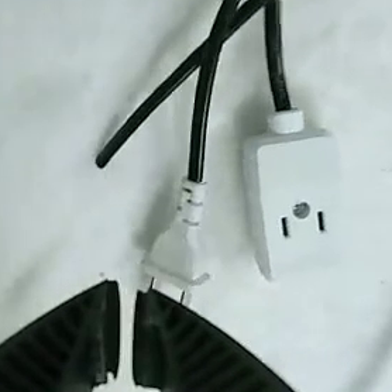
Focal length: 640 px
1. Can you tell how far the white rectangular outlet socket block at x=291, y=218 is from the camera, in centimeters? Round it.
21 centimeters
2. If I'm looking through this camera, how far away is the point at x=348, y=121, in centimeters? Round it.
23 centimeters
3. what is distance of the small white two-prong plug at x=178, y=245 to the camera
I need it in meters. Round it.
0.23 meters
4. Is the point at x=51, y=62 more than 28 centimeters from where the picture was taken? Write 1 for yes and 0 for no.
0
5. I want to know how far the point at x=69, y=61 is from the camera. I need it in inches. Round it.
8 inches
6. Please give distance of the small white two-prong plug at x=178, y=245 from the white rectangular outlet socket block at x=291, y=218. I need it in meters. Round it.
0.04 meters
